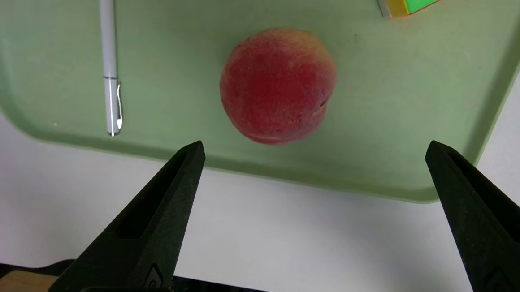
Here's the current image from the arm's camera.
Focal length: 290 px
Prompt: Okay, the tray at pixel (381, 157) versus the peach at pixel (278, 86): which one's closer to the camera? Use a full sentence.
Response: Comparing the tray at pixel (381, 157) with the peach at pixel (278, 86), the nearer to the camera is the peach.

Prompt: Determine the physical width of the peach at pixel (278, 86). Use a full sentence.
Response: The physical width of the peach at pixel (278, 86) comes out to 6.2 cm.

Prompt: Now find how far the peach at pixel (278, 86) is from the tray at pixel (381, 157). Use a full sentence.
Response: The peach at pixel (278, 86) lies at a distance from the tray at pixel (381, 157) of about 12.1 cm.

